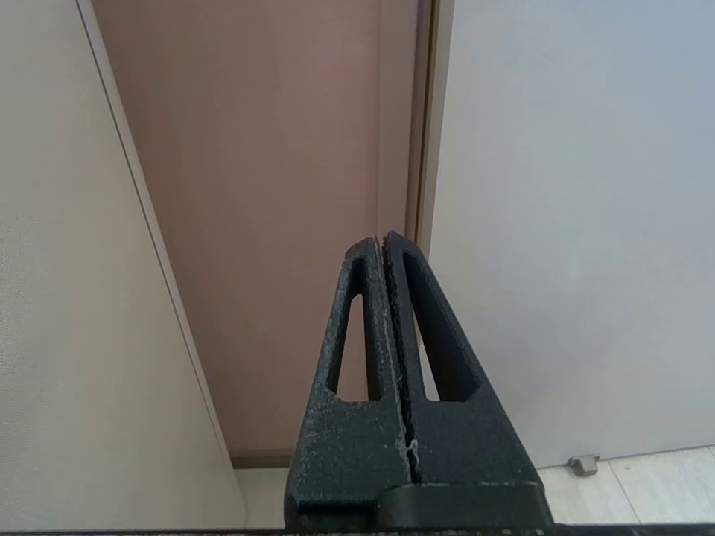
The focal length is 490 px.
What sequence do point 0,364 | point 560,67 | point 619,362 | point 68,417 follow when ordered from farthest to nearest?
point 619,362 → point 560,67 → point 68,417 → point 0,364

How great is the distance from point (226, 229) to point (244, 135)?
124mm

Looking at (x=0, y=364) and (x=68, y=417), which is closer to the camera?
(x=0, y=364)

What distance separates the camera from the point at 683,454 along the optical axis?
2.735 ft

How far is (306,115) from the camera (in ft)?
1.69

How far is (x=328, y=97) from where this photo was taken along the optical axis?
0.51 m

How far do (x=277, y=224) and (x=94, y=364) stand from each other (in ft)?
0.96

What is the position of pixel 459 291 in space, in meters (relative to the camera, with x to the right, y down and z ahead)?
(0.121, 0.028, 0.585)

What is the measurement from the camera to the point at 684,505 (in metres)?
0.78

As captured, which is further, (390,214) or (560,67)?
(390,214)

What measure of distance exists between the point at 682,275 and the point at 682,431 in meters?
0.35

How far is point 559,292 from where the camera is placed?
1.962ft

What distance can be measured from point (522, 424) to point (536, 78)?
1.704 feet

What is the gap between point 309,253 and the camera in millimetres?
617

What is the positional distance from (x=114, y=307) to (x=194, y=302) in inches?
10.93

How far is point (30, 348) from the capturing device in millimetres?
268

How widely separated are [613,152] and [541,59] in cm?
13.0

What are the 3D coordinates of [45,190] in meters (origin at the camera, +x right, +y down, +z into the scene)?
(-0.198, -0.049, 0.297)

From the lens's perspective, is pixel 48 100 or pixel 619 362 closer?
pixel 48 100

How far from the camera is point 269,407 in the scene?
78.3 centimetres

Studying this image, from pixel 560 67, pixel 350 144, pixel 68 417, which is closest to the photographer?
pixel 68 417

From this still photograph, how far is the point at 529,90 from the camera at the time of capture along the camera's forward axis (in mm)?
453

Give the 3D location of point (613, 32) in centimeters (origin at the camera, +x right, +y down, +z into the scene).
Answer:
(22.2, -20.5, 42.9)
